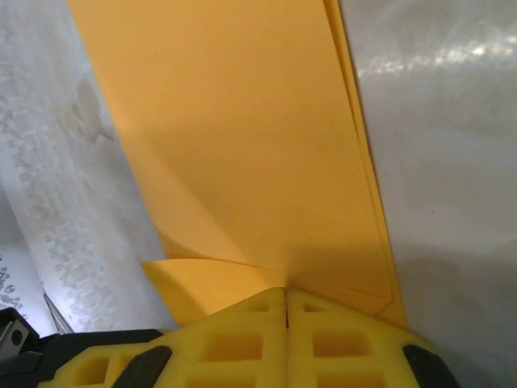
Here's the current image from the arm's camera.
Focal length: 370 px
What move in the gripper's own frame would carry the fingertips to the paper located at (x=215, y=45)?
left: 0.016 m, up: 0.062 m, forward: 0.019 m
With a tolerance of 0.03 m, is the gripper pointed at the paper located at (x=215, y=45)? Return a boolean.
false
